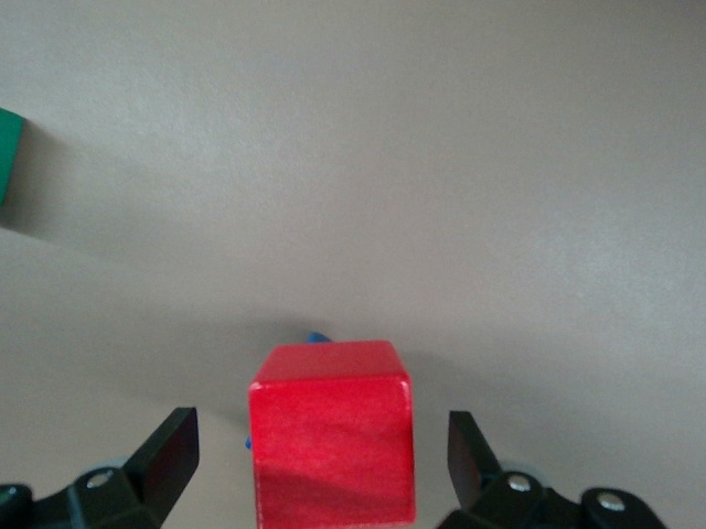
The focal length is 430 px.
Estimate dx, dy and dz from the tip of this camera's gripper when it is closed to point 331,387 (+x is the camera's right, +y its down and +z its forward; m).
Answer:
(0.003, -0.022, -0.031)

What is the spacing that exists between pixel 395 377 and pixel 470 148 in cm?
14.0

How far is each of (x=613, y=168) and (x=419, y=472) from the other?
19.5 centimetres

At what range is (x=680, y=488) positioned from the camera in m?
0.237

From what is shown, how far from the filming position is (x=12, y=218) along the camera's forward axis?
22.1 centimetres

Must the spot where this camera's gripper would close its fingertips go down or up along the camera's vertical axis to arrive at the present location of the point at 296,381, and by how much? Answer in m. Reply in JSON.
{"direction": "up", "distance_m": 0.023}

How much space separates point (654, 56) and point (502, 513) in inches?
9.58

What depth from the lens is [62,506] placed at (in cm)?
10.1

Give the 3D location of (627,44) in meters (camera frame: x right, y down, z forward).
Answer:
(0.142, -0.116, 0.222)

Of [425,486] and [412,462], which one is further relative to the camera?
[425,486]

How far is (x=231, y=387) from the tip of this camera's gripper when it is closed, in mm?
86

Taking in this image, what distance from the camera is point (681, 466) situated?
9.31 inches

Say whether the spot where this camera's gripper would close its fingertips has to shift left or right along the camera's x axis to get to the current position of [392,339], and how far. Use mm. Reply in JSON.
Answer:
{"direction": "right", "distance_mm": 30}

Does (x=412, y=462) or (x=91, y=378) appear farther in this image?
(x=91, y=378)

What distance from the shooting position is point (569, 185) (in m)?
0.226

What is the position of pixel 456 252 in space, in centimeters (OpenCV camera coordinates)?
(5.3, -0.7, 22.7)

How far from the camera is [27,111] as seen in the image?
218 mm

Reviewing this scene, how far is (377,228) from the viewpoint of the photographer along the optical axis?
0.738 feet

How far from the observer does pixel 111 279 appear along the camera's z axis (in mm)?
224

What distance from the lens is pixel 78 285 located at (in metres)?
0.224

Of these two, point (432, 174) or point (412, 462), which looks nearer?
point (412, 462)

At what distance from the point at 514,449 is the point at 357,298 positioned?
12.1 cm

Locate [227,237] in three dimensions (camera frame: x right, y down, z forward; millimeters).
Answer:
(-67, -15, 224)

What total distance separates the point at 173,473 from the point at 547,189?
21.2 centimetres

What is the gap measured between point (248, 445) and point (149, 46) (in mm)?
215
